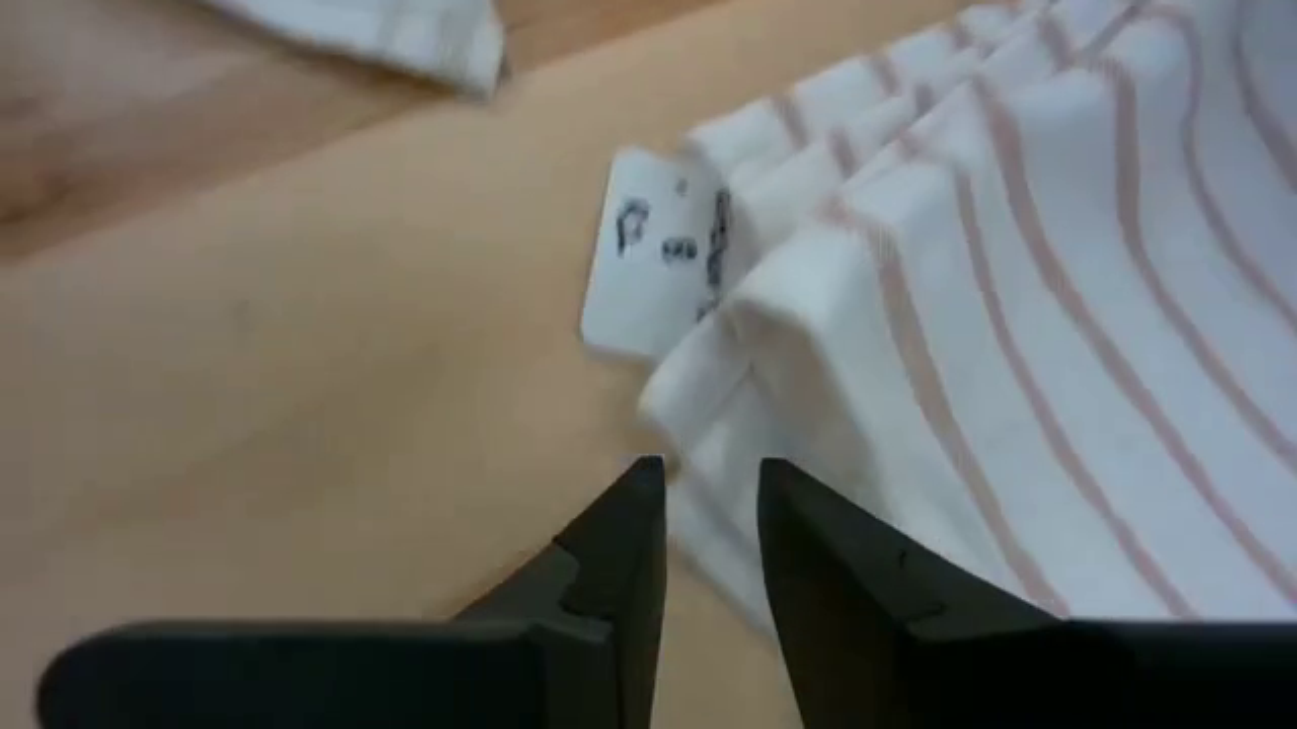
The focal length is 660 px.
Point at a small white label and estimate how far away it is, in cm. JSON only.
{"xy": [659, 256], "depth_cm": 14.7}
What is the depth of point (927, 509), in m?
0.139
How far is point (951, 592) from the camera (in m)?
0.063
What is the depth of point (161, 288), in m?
0.119
